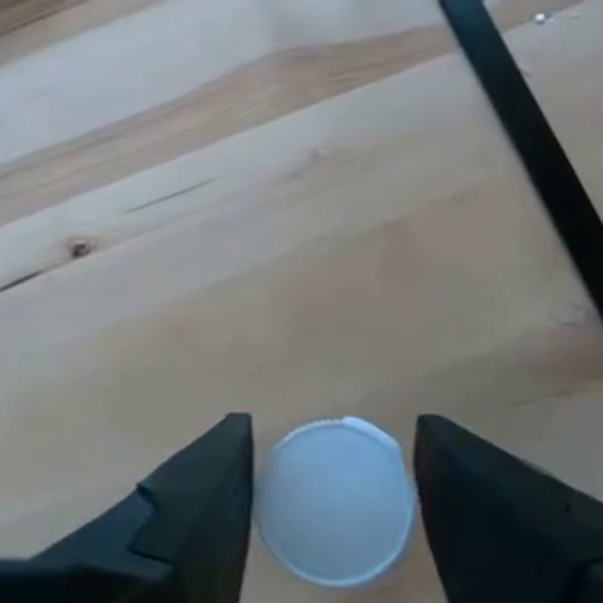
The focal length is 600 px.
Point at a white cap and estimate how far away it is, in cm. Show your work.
Location: (336, 488)
Edges: (335, 420), (335, 587)
Size in the image = 587 - 420 = 167 px
Actual size: about 2.6 cm
Distance = focal length * actual size / size in the image = 600 * 2.6 / 167 = 9.3 cm
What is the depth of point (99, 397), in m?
0.167
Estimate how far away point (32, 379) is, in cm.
17.0
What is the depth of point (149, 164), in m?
0.182
